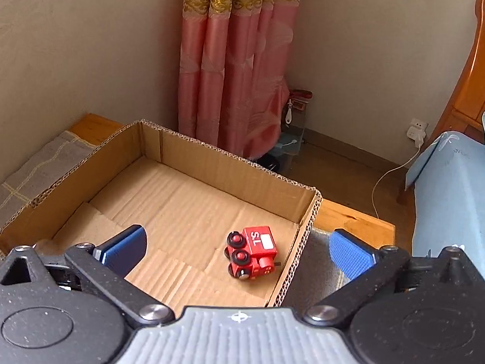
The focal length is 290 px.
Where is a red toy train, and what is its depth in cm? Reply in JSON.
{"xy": [254, 255], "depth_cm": 27.3}
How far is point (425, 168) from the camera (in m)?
0.98
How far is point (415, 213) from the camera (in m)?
0.97
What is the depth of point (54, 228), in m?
0.27
